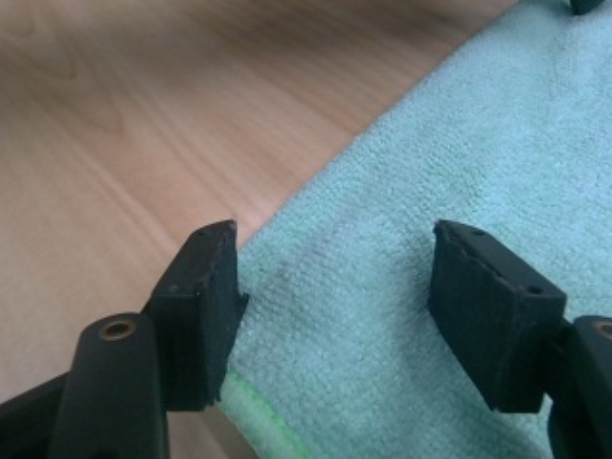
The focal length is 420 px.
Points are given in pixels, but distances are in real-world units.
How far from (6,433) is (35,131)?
123 mm

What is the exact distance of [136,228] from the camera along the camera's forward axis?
0.407 ft

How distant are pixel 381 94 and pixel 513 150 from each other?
0.052 m

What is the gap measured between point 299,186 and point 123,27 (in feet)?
0.376

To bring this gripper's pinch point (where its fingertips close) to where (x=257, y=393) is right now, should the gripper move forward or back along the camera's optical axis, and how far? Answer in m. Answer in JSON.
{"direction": "back", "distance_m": 0.030}

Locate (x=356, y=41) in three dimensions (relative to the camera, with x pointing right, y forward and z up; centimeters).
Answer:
(2.0, 16.8, 7.6)

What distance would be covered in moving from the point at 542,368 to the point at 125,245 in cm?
10.7

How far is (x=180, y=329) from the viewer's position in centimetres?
6.8

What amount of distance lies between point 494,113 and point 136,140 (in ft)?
0.391

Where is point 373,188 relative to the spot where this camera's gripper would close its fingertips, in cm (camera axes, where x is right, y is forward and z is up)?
(1.1, 0.1, 1.8)

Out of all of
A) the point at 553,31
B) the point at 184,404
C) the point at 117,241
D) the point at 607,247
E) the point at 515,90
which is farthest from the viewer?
the point at 553,31

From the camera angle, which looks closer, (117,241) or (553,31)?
(117,241)

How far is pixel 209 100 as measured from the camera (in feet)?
0.498

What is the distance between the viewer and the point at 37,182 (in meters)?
0.134

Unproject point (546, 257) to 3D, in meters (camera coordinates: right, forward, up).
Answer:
(0.056, 0.098, -0.007)

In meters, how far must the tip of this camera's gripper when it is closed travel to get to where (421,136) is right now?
0.048

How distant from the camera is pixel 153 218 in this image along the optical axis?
0.125 metres

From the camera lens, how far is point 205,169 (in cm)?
13.5

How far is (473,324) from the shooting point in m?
0.078

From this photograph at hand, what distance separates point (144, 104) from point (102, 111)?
0.015 m

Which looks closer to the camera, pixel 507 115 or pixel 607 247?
pixel 607 247

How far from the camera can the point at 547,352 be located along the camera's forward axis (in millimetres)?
68

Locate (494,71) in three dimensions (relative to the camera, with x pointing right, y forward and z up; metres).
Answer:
(0.069, 0.152, 0.058)

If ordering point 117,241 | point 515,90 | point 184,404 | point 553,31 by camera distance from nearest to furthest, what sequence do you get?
1. point 184,404
2. point 117,241
3. point 515,90
4. point 553,31

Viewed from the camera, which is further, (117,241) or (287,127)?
(287,127)

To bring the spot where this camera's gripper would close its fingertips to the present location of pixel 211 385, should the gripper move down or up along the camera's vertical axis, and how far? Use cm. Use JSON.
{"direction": "down", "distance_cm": 2.1}

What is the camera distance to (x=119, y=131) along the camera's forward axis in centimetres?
14.5
